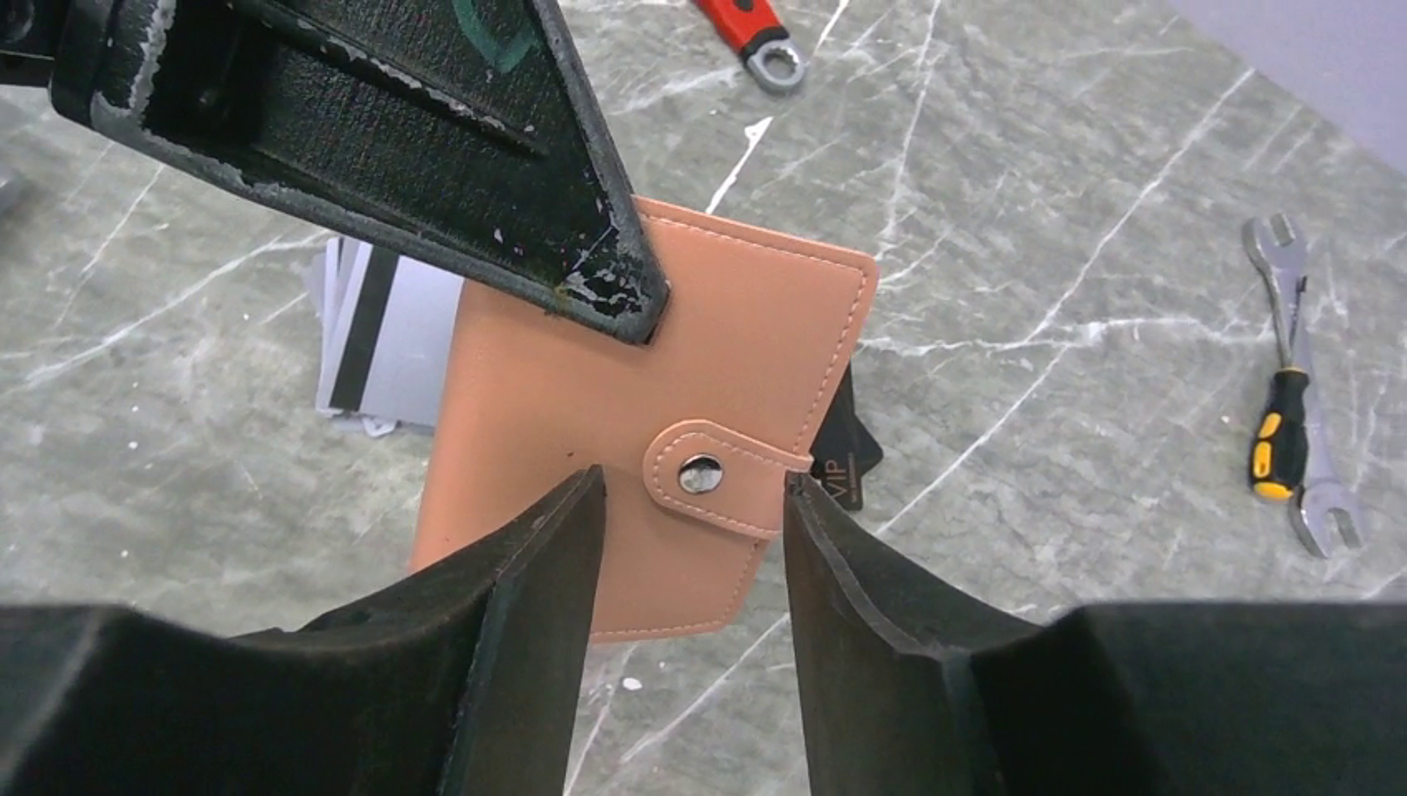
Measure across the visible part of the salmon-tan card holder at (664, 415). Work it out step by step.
Real size ≈ 7.6 cm
Edges: (446, 374), (806, 467)
Size in the image = √((806 - 446)² + (467 - 374)²) = 372 px
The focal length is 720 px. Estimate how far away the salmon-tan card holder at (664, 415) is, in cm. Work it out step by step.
Depth = focal length × real size / size in the image = 720 × 7.6 / 372 = 14.7 cm
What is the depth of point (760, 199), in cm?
39.7
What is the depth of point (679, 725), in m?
0.32
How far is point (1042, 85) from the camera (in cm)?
46.8
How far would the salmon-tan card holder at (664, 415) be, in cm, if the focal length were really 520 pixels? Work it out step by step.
Depth = focal length × real size / size in the image = 520 × 7.6 / 372 = 10.6 cm
